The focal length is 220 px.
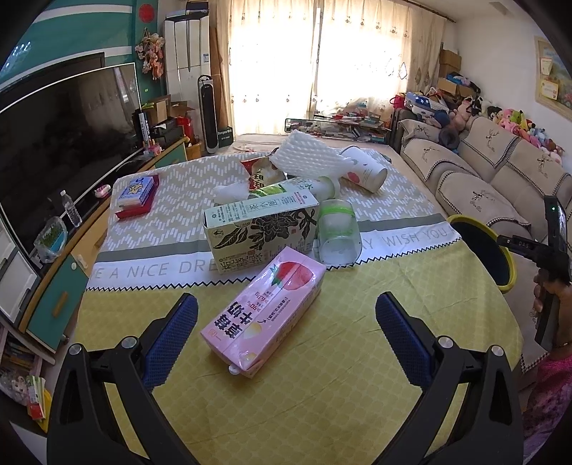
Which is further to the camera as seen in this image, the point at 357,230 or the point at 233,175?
the point at 233,175

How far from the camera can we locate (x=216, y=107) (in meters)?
2.301

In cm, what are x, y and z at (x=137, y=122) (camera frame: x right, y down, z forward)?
(-134.2, -104.2, 147.7)

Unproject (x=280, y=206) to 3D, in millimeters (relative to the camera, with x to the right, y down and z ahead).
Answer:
(-4, -33, 235)

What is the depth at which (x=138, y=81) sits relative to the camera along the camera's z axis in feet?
4.816

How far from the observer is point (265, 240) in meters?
0.247

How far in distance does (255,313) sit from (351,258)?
0.450 ft

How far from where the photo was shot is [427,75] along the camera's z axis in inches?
75.29

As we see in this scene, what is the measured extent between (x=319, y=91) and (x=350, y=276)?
290.9 centimetres

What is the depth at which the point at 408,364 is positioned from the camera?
66 mm

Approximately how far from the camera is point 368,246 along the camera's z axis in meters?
0.292

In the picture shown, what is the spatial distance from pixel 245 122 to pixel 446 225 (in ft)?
9.690

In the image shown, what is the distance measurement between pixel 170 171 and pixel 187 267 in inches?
10.76

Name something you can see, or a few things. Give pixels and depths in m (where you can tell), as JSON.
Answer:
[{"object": "bin", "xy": [483, 250]}, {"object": "white paper cup", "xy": [365, 172], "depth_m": 0.378}, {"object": "green-and-white tea carton", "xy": [261, 231], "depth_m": 0.235}, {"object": "snack bag", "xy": [261, 174], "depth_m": 0.384}, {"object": "foam net sleeve", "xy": [307, 159]}, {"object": "green band", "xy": [337, 210]}]

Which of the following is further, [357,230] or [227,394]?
[357,230]

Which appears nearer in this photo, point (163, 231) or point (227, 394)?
point (227, 394)

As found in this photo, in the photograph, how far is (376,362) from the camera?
176 millimetres

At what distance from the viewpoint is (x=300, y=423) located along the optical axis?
0.138 m
